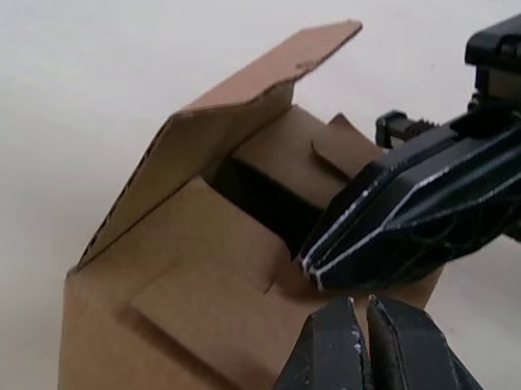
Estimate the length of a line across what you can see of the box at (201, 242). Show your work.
Physical size ≈ 4.7 cm
Edge pixels: (112, 205), (315, 291)
Size in the image = √((315 − 112)² + (291 − 205)²) = 220 px
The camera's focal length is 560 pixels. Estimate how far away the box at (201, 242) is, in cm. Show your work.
Distance = focal length × physical size ÷ size in the image = 560 × 4.7 ÷ 220 = 12.0 cm
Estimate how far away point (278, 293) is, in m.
0.123
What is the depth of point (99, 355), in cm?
12.3
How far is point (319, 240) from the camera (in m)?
0.121
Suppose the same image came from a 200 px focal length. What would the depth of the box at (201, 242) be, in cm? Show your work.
Distance = focal length × physical size ÷ size in the image = 200 × 4.7 ÷ 220 = 4.3 cm
